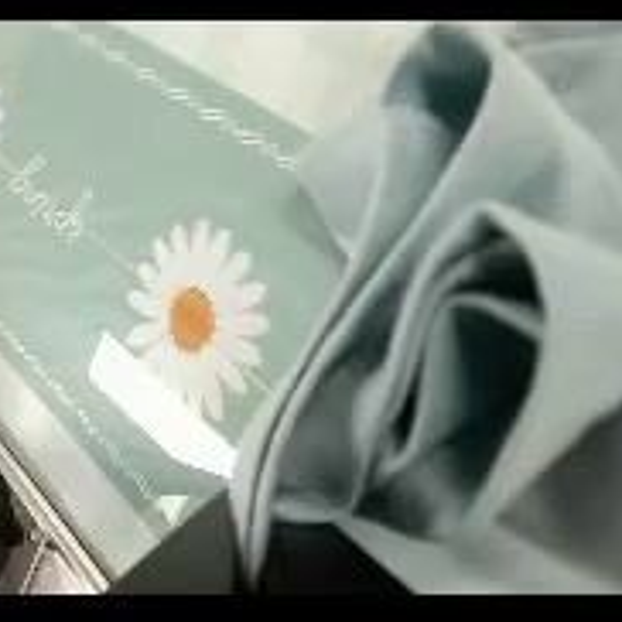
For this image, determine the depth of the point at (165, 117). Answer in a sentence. The point at (165, 117) is at a depth of 0.511 m.
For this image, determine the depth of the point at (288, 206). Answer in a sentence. The point at (288, 206) is at a depth of 0.447 m.
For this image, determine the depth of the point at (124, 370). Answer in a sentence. The point at (124, 370) is at a depth of 0.527 m.
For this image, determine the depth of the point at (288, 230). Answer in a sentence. The point at (288, 230) is at a depth of 0.446 m.
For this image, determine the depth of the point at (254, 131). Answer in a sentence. The point at (254, 131) is at a depth of 0.464 m.
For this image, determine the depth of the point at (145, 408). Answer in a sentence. The point at (145, 408) is at a depth of 0.513 m.
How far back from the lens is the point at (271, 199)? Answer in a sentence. The point at (271, 199) lies at roughly 0.454 m from the camera.
